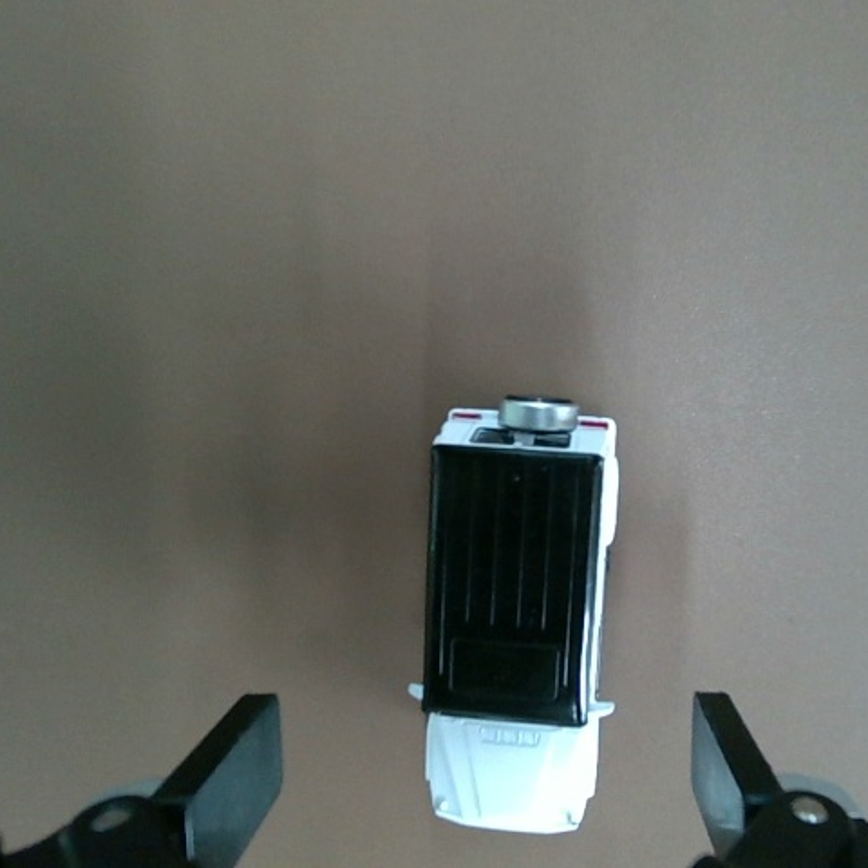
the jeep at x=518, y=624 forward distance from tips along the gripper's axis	1.1 cm
